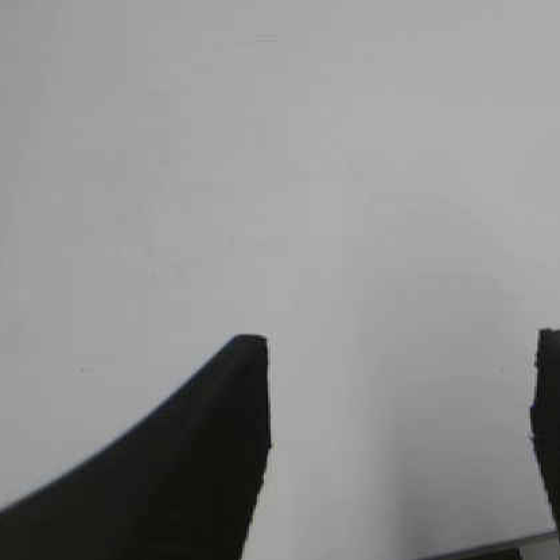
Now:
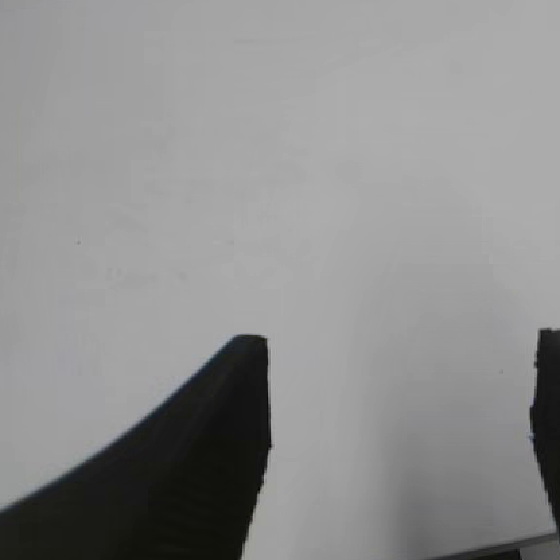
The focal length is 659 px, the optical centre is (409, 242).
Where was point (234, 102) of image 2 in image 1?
[236, 103]
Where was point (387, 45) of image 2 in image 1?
[388, 45]
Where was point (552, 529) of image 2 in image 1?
[552, 528]
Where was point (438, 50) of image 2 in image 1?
[439, 51]
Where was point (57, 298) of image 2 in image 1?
[59, 298]
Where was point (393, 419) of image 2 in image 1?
[394, 419]
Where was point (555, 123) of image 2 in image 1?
[555, 123]
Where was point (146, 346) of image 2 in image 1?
[148, 346]
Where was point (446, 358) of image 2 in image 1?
[446, 358]
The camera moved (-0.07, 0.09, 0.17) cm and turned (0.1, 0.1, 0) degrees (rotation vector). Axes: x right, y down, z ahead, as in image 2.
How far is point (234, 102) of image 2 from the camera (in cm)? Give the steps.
Match in image 1: (236, 103)
Lens distortion: small
Without the rotation = (236, 103) rotated by (-0.1, -0.1, 0) degrees = (235, 104)
Parallax in y = 104 - 102 = 2 px, too small to triangulate
Depth ≈ 53.1 cm
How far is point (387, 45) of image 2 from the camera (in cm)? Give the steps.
Match in image 1: (388, 45)
Lens distortion: small
Without the rotation = (388, 45) rotated by (-0.1, -0.1, 0) degrees = (387, 46)
Parallax in y = 46 - 45 = 1 px, too small to triangulate
Depth ≈ 56.3 cm
